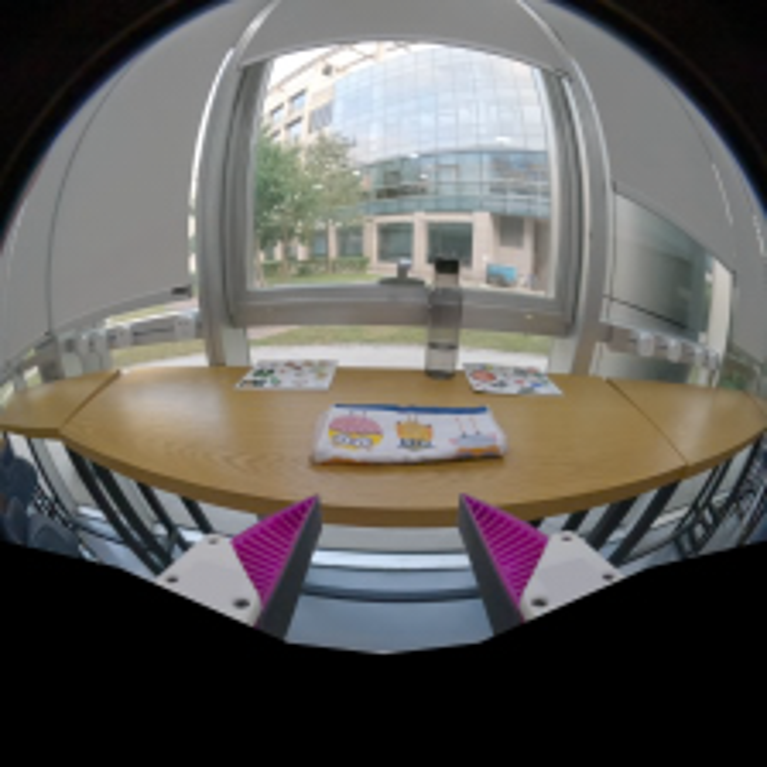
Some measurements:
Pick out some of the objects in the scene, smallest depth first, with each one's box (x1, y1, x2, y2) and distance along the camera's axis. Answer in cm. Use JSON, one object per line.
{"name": "colorful sticker sheet", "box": [312, 404, 507, 462], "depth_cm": 42.3}
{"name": "clear water bottle", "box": [425, 257, 462, 380], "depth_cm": 55.5}
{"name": "colorful sticker sheet", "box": [466, 363, 562, 394], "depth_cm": 63.1}
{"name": "colorful sticker sheet", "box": [236, 360, 336, 390], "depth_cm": 64.6}

